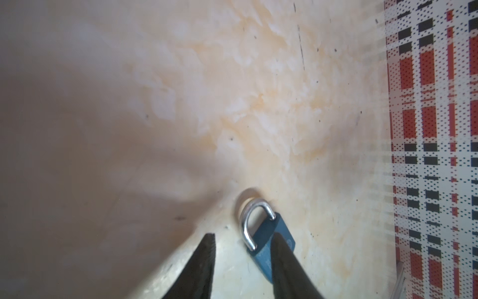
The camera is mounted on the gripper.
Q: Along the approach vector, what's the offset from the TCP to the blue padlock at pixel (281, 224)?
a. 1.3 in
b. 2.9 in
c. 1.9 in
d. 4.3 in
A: a
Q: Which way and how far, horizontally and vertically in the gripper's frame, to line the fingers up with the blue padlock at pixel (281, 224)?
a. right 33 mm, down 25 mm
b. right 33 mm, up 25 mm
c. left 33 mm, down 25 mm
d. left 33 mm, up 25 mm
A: a
